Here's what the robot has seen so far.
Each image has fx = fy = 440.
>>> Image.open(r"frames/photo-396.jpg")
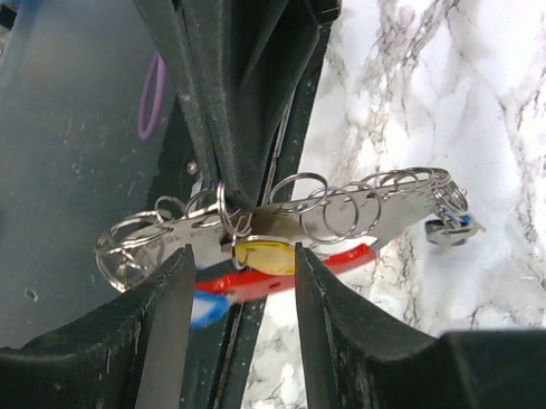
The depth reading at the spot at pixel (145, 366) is 8.4 cm.
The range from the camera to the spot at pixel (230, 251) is 15.6 cm.
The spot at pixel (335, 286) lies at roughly 10.8 cm from the camera.
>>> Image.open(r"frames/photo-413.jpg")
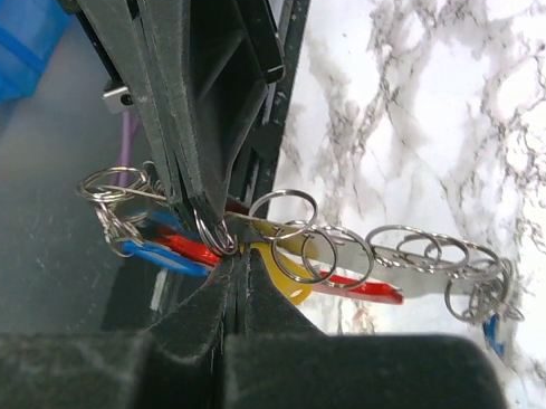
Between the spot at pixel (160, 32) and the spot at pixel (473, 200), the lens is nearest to the spot at pixel (160, 32).
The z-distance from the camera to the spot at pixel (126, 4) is 12.5 cm.
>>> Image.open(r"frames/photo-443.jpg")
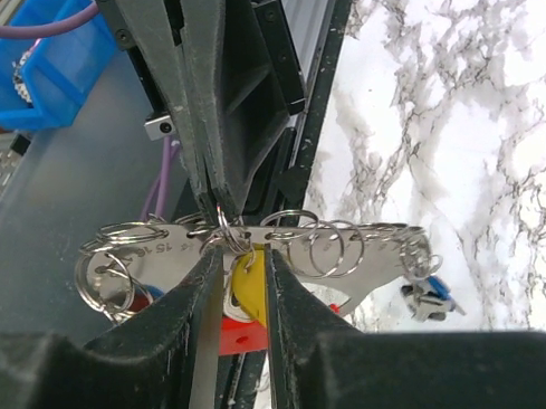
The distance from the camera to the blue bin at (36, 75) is 63.9 cm.
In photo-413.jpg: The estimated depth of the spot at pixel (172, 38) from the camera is 12.2 cm.
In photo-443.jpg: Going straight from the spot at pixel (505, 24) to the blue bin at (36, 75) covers 62.0 cm.
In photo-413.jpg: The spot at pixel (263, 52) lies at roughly 17.3 cm from the camera.
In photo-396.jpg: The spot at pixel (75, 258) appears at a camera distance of 46.1 cm.
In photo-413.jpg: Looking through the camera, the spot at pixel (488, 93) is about 34.2 cm away.
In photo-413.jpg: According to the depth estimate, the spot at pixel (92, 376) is 3.2 cm from the camera.
